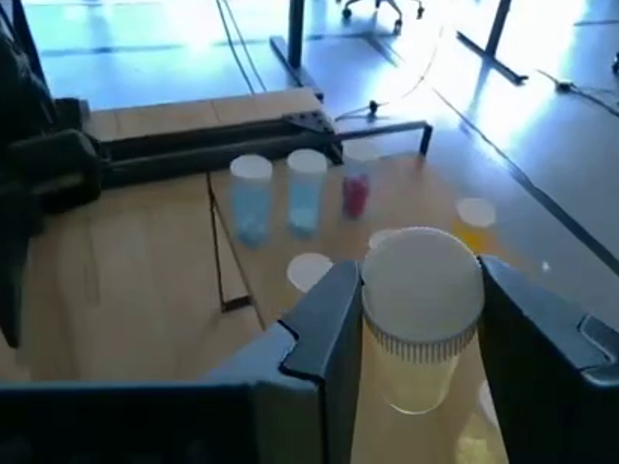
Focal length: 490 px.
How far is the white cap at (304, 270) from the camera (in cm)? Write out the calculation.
Actual size ≈ 2.3 cm
Edges: (292, 283), (321, 254)
Size in the image = √((321 − 292)² + (283 − 254)²) = 41 px
Distance = focal length × actual size ÷ size in the image = 490 × 2.3 ÷ 41 = 27.5 cm
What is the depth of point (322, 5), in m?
3.438
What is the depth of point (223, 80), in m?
2.474
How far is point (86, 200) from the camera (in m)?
0.309
